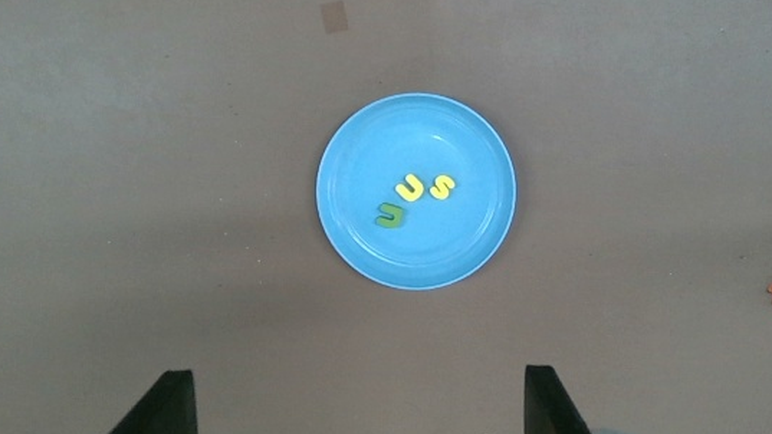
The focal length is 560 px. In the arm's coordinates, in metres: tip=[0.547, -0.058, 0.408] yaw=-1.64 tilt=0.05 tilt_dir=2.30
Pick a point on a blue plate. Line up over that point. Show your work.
Blue plate: at (430, 242)
Spot straight below the gripper: (402, 181)
Offset right in the picture ≈ 0.028 m
Offset up in the picture ≈ -0.064 m
Picture right, in the arm's axes = (cos(yaw), sin(yaw)) = (cos(-1.64), sin(-1.64)) = (-0.069, -0.998)
Picture up, in the arm's axes = (-sin(yaw), cos(yaw)) = (0.998, -0.069)
Move = offset right × picture right + offset up × picture up = 0.028 × (-0.069, -0.998) + (-0.064) × (0.998, -0.069) = (-0.066, -0.024) m
Target = tip + move = (0.547, -0.058) + (-0.066, -0.024) = (0.481, -0.082) m
Distance to move = √((-0.066)² + (-0.024)²) = 0.070 m
Lined up to begin with (within 0.02 m)? 0.070 ≥ 0.02, so no
